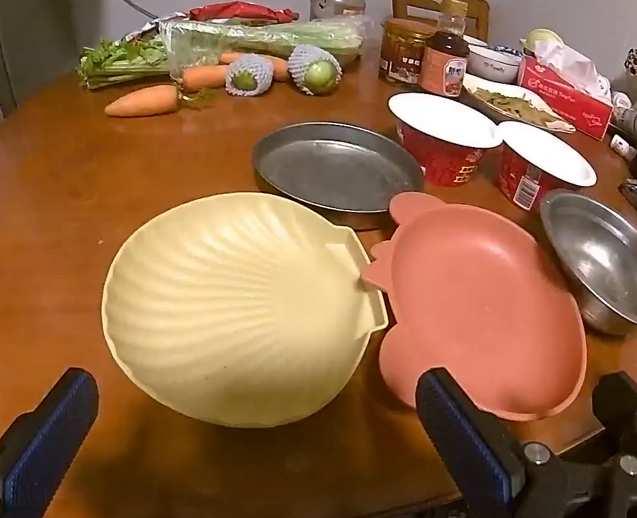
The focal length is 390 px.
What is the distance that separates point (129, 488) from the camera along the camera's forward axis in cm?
13.4

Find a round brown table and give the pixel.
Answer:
(25, 223)

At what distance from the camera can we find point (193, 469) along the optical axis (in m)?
0.15

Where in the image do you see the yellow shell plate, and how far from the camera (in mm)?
(233, 311), 204 mm

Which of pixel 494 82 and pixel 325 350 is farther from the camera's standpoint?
pixel 494 82

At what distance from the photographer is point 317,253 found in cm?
23.5

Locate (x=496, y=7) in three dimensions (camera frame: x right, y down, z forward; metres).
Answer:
(0.715, -0.935, 1.129)

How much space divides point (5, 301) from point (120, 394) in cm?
11.3

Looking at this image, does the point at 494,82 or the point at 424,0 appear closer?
the point at 494,82

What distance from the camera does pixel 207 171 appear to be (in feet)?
1.01

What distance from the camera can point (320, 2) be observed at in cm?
54.9

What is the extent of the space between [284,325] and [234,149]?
203 millimetres

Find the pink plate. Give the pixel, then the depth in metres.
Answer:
(479,318), 0.220 metres

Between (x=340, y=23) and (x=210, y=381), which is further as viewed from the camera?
(x=340, y=23)

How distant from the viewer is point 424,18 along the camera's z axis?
1.20 metres

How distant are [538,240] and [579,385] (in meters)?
0.16

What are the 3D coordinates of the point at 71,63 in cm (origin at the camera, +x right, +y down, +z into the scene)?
(-85.2, -71.2, 104.2)

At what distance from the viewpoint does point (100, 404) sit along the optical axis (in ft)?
0.52

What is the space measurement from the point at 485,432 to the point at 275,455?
0.11 m

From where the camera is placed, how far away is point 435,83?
45.7 centimetres
